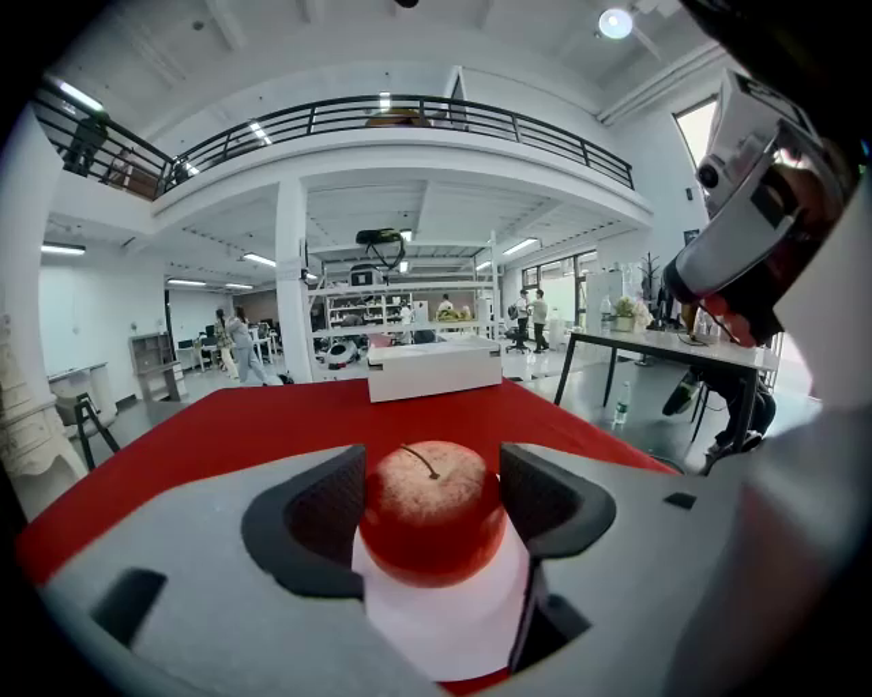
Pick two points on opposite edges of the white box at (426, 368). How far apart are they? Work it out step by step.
Actual size ≈ 23.7 cm
Edges: (368, 376), (501, 359)
Size in pixels = √((501 - 368)² + (376 - 359)²) = 134 px
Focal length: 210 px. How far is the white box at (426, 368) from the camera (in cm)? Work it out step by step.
Distance from the camera = focal length · actual size / size in pixels = 210 · 23.7 / 134 = 37.1 cm
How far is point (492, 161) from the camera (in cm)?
175.6
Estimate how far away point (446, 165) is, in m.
1.699
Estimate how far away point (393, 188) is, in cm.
238.0
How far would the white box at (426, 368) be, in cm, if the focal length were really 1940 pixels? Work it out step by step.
Distance from the camera = focal length · actual size / size in pixels = 1940 · 23.7 / 134 = 343.1 cm
